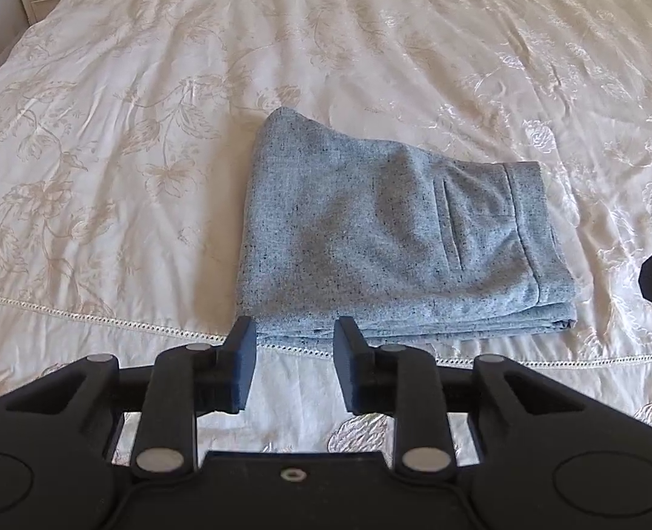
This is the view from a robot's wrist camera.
### Tell me how far into the scene the point at [363, 16] sits, measured from the camera. Tell me briefly.
Depth: 62.3 cm.

### Guess how far the speckled light blue woollen pants near [388, 244] is from the lens. Answer in a sentence.
I'd say 39.6 cm.

### The point at [65, 113]: less than 76 cm from camera? Return a boolean.
true

### Does the point at [76, 118] appear closer to the camera than the point at [328, 252] in this picture? Return a boolean.
false

### Which of the point at [455, 51] or the point at [411, 365] is the shorter distance from the camera? Answer in a sentence.
The point at [411, 365] is the nearer one.

### distance from camera to the point at [14, 100]? Tell me briefly.
About 50.1 cm from the camera.

### Q: distance between the point at [328, 252] and the speckled light blue woollen pants near [388, 244]? Tell me briefly.
5.6 cm

